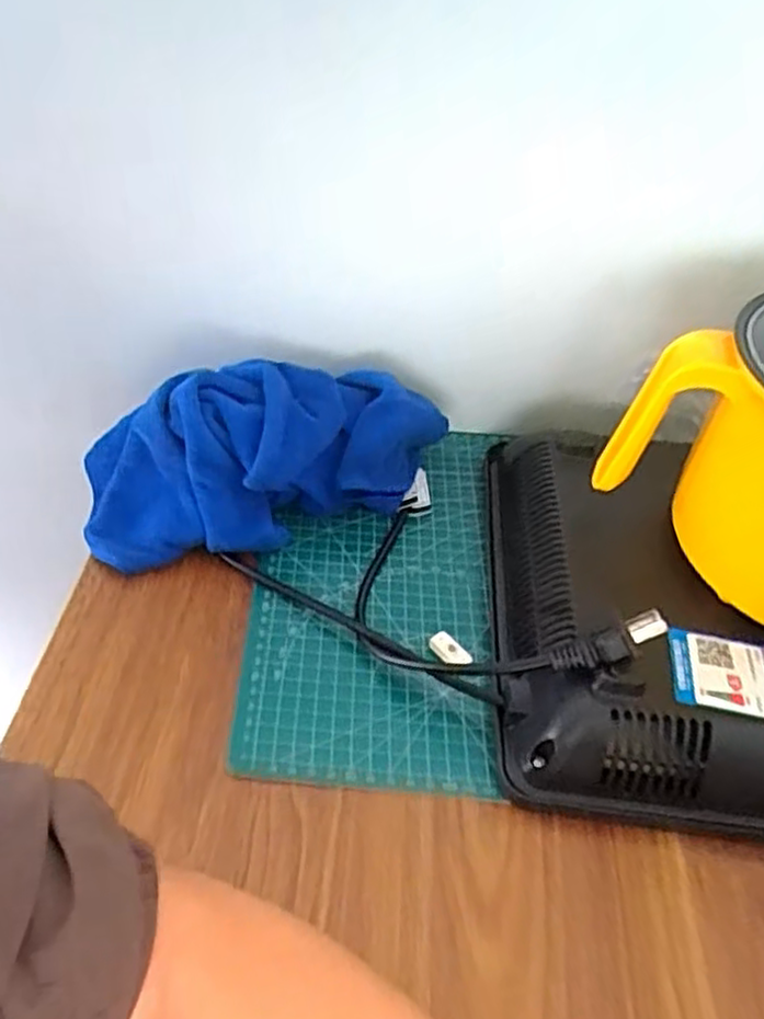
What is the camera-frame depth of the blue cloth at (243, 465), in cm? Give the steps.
Edge pixels: (87, 480), (447, 420)
True span across the view ≈ 24.0 cm
Span in pixels = sqrt((447 - 87)^2 + (480 - 420)^2) = 365 px
Focal length ≈ 760 px
Depth = focal length * true span / span in pixels = 760 * 24.0 / 365 = 50.0 cm
